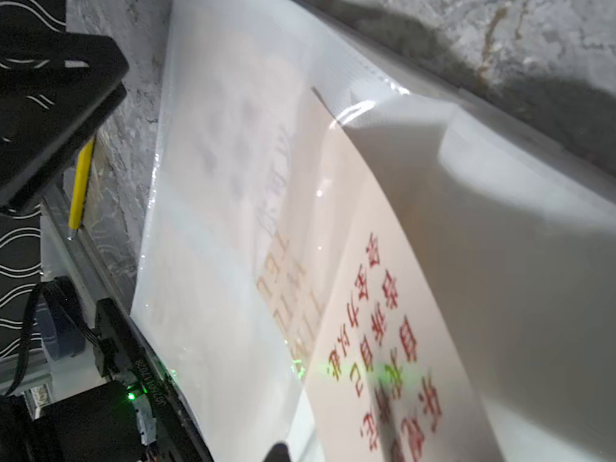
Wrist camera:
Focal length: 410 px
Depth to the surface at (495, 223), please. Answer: 9.7 centimeters
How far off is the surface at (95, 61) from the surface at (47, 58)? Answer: 1.7 centimeters
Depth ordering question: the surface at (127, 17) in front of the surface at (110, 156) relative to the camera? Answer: yes
